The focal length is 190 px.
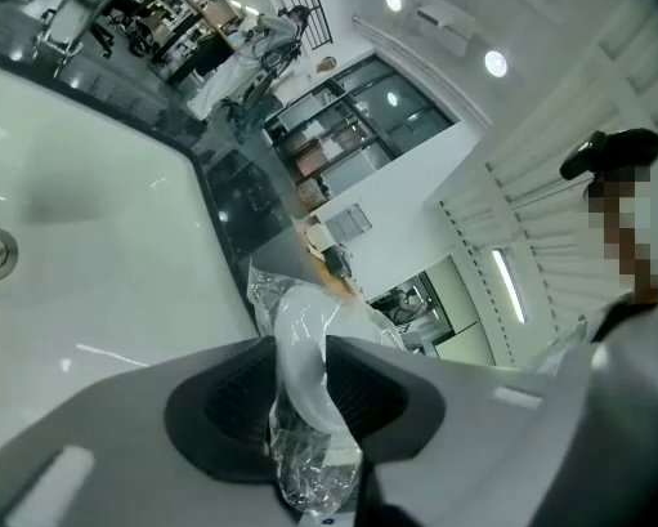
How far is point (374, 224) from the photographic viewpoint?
13.306ft

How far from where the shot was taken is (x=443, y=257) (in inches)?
151.98

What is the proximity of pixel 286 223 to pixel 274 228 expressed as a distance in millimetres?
83

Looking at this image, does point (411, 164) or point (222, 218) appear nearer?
point (222, 218)

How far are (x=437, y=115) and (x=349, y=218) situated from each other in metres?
3.680

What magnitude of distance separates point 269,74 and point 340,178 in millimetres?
3334

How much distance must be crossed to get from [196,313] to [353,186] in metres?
4.339

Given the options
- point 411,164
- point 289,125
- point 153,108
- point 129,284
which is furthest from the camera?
point 289,125

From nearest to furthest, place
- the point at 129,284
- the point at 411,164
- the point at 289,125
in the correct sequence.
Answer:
the point at 129,284
the point at 411,164
the point at 289,125

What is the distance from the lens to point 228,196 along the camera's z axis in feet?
0.797

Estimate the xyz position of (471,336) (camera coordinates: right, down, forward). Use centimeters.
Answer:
(330.1, 172.3, 399.8)

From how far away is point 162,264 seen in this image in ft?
0.398

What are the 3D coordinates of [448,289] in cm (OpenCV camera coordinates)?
(260.9, 59.3, 402.5)

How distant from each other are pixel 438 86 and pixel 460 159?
6.473 ft

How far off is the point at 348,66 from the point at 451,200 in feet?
15.907

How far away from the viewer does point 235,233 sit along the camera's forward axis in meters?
0.221

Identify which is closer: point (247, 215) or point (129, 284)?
point (129, 284)

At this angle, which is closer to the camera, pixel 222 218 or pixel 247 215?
pixel 222 218

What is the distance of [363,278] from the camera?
4.137 meters

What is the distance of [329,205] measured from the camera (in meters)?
4.168

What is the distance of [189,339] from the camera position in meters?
0.120

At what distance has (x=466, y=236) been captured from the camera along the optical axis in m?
3.422

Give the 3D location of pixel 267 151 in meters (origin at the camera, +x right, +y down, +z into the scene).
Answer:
(-1.284, -2.411, 3.619)
